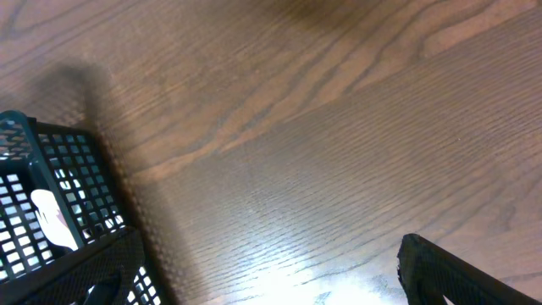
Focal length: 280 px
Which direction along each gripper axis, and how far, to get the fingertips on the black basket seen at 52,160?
Left 200mm, down 40mm, forward 151mm
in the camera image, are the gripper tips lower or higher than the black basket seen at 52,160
Lower
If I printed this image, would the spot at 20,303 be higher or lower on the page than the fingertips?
Lower
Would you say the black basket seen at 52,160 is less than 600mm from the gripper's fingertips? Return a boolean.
True
